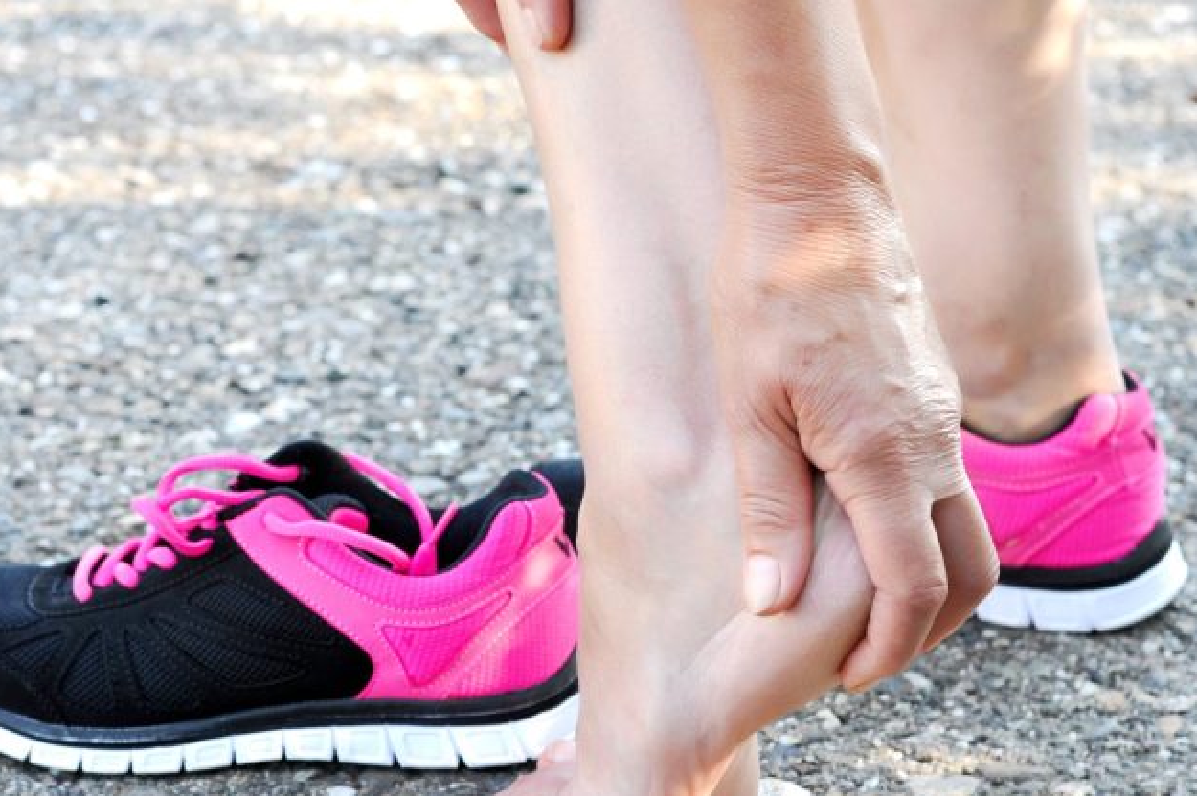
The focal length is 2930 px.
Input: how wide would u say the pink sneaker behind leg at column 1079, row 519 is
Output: Side to side, the width of the pink sneaker behind leg at column 1079, row 519 is about 0.094 m.
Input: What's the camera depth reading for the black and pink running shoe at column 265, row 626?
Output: The distance between the lens and the black and pink running shoe at column 265, row 626 is 1.081 m.
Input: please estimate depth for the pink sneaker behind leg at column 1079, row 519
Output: Looking through the camera, the pink sneaker behind leg at column 1079, row 519 is about 1.153 m away.
